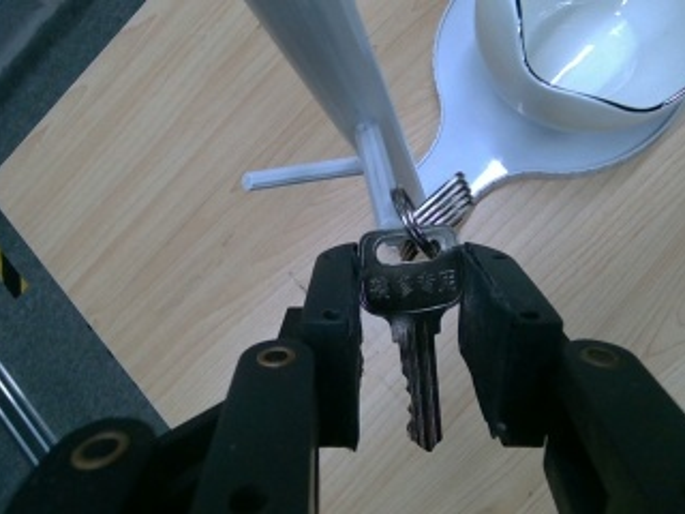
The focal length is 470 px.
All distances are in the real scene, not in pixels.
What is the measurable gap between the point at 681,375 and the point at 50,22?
4.873ft

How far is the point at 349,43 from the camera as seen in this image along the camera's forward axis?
0.102 metres

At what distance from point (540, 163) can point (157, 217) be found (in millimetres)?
290

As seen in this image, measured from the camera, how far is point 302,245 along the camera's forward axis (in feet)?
1.131

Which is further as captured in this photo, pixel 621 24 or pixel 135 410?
pixel 135 410

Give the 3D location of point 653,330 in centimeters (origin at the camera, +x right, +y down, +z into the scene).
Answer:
(19.6, 4.7, 28.2)

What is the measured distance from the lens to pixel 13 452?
3.754 feet

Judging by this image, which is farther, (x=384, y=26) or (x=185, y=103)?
(x=185, y=103)

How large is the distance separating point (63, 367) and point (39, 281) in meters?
0.220

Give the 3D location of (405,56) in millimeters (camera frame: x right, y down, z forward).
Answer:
(47, -148, 340)

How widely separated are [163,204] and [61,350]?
958 millimetres

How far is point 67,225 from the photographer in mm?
399

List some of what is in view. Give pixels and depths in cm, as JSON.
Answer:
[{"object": "silver key", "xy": [414, 322], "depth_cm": 9.8}]

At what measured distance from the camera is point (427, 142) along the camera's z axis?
0.329 metres

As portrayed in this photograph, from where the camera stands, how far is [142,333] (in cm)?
37.1

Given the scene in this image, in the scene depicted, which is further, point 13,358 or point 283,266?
point 13,358

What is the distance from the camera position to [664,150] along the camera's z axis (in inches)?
11.44

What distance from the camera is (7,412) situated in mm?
1158
